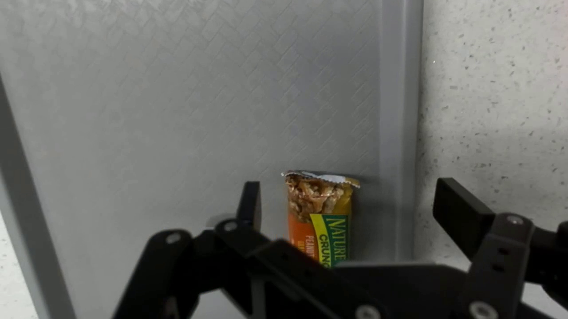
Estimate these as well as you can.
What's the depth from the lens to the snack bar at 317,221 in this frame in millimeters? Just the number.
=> 213
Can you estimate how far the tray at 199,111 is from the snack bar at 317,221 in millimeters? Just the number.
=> 111
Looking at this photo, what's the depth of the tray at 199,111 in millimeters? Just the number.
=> 226
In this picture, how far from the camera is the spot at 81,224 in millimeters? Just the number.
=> 262
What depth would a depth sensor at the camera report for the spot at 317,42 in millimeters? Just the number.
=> 205
